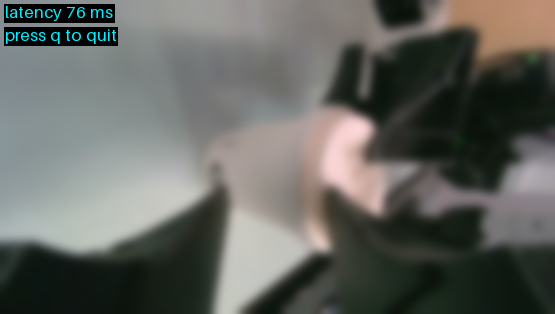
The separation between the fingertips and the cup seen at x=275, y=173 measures 1.2 cm.
